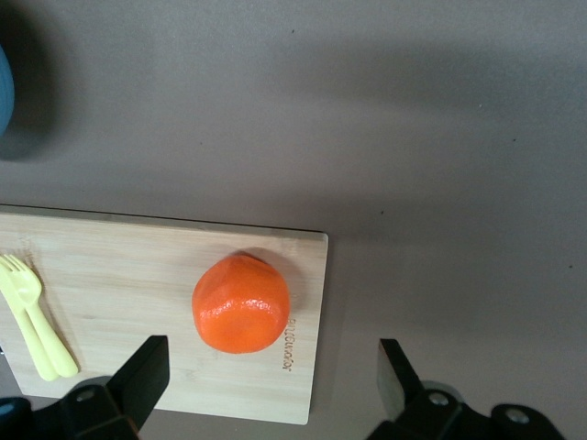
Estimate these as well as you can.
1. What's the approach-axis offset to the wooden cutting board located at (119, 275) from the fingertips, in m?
0.150 meters
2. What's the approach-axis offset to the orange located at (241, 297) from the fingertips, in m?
0.086 meters
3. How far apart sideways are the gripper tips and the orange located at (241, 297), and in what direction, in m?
0.028 meters to the left
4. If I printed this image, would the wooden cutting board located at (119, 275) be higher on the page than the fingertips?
yes
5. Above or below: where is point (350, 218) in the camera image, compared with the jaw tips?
above
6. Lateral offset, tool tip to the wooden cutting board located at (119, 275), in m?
0.147 meters to the left
